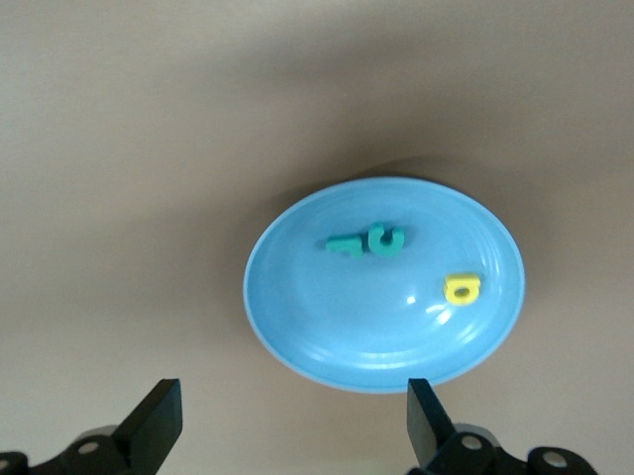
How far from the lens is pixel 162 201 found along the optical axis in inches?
10.61

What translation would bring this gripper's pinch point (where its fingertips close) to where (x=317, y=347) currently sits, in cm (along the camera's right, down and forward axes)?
(0.8, 2.7, 15.9)

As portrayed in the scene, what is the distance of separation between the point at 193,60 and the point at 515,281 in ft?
0.820

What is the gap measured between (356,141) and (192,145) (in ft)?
0.344

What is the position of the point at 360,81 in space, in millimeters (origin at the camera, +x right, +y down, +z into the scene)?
(23, -92, 221)

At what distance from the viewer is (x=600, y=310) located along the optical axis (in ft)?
0.981

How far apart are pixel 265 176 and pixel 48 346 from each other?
28.3 cm

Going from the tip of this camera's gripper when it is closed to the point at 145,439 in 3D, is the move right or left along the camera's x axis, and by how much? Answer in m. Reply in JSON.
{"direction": "left", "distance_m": 0.044}

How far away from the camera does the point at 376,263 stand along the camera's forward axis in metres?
0.282

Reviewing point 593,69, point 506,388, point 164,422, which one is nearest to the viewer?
point 164,422

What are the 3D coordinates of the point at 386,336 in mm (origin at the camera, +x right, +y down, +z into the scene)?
(55, 79, 319)

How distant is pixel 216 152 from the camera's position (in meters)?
0.248

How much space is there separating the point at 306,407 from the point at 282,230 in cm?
21.6

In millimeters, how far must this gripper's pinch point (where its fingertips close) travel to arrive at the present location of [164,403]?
54

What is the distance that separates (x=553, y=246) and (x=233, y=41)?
0.821 ft

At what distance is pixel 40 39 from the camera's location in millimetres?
218

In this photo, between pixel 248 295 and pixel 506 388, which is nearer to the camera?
pixel 248 295

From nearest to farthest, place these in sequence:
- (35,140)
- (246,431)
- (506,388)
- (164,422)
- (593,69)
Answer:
(164,422) < (593,69) < (35,140) < (506,388) < (246,431)

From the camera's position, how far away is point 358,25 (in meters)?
0.206

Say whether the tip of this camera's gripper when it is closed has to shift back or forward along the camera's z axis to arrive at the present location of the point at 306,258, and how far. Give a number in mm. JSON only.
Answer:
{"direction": "forward", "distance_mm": 118}

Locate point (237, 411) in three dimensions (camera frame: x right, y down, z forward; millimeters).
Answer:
(-86, 176, 396)

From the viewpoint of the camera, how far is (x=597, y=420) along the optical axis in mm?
371

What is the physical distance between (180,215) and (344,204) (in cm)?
11.8

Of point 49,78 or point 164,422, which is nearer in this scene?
point 164,422

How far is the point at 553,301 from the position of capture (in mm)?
297

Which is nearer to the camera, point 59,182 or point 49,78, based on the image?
point 49,78

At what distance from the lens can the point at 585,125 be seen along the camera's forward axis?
0.226 metres
